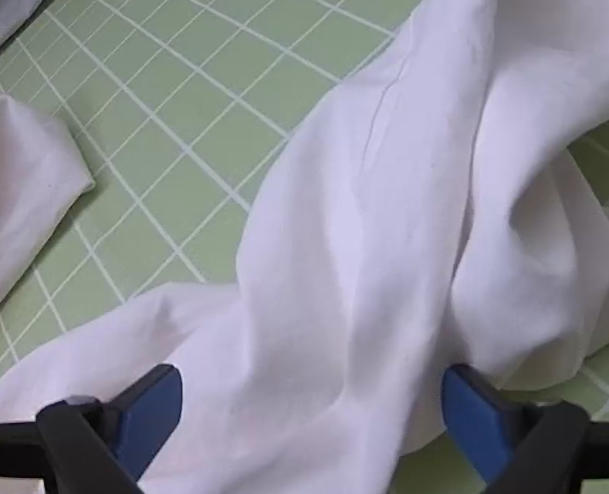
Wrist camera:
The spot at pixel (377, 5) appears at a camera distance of 11.6 inches.
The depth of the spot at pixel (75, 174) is 12.9 inches.
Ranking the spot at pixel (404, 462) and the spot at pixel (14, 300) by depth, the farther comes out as the spot at pixel (14, 300).
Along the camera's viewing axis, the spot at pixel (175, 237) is 11.0 inches out.
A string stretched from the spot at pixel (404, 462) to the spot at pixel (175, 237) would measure 6.2 inches.
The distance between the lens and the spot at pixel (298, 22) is 12.4 inches.
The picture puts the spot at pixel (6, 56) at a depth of 18.8 inches.
